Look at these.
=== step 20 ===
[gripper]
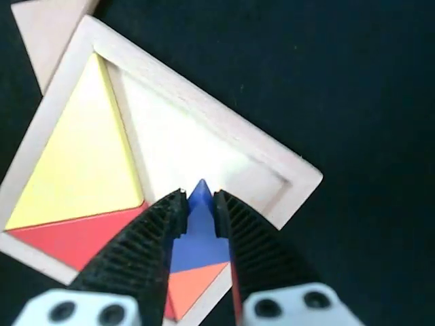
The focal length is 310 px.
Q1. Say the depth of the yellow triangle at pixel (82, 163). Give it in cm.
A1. Roughly 15.0 cm from the viewpoint.

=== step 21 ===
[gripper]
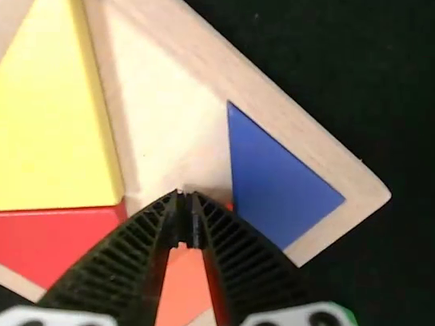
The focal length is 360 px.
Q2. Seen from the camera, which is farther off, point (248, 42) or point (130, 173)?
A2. Point (130, 173), it's more distant.

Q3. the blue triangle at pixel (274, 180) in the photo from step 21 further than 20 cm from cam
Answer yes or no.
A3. No

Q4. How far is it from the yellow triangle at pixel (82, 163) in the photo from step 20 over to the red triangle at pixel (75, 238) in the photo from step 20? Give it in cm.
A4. About 4.1 cm.

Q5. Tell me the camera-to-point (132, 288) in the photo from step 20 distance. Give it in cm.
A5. It's roughly 8.1 cm from the lens.

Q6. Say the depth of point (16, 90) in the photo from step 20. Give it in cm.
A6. 14.3 cm or so.

